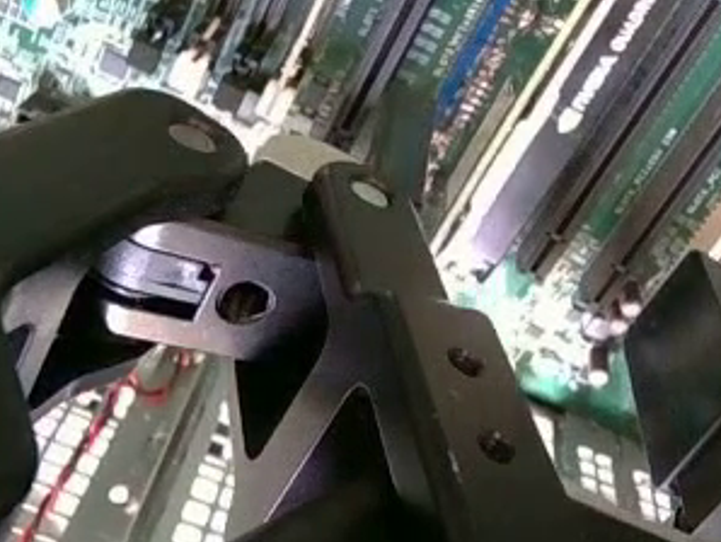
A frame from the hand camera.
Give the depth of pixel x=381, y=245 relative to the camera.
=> 10.6 cm.
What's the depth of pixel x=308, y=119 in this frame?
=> 24.5 cm.
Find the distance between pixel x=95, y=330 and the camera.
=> 10.3 cm.
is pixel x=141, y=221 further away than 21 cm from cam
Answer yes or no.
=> No.
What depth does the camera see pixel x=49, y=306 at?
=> 8.7 cm.
